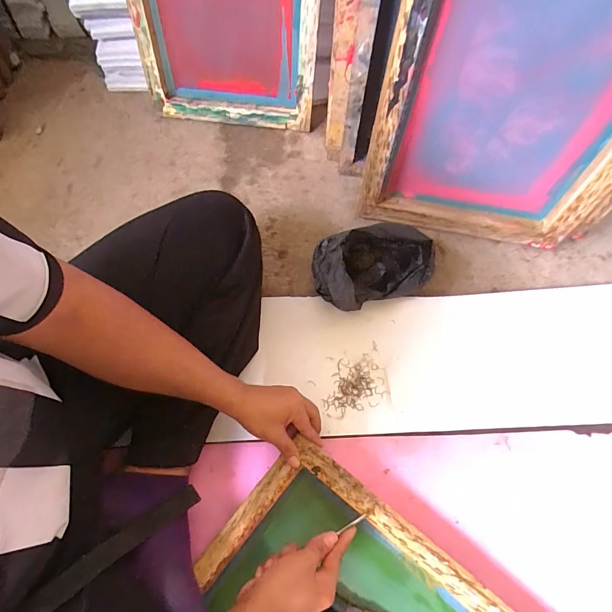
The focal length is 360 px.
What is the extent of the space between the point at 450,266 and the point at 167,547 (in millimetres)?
635

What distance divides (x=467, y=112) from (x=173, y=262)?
19.54 inches

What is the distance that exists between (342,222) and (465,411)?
40.6 cm

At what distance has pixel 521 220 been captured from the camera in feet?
2.189

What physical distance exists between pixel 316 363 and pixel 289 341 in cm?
5.8

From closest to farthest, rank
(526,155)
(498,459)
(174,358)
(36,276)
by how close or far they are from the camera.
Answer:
(36,276) < (174,358) < (498,459) < (526,155)

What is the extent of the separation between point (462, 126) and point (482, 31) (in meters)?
0.133

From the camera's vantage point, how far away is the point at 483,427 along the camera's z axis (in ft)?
1.847

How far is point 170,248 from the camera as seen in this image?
53.0 centimetres

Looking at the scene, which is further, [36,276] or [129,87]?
[129,87]

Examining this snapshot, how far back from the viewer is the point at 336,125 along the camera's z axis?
0.706 m

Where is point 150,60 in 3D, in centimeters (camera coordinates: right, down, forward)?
(-30.6, -47.5, 70.6)

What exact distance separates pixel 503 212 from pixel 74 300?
68.5cm

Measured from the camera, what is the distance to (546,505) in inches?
20.62

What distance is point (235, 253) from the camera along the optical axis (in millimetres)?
554

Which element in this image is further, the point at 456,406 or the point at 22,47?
the point at 22,47

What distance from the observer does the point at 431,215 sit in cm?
69.4

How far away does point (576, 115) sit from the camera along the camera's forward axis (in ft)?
1.769

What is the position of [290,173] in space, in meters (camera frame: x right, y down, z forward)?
(-0.034, -0.274, 0.759)

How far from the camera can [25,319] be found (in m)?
0.291

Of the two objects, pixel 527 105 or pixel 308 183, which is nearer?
pixel 527 105

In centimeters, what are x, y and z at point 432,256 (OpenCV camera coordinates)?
(20.5, -7.9, 60.8)

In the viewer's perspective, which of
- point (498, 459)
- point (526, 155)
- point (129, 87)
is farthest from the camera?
point (129, 87)
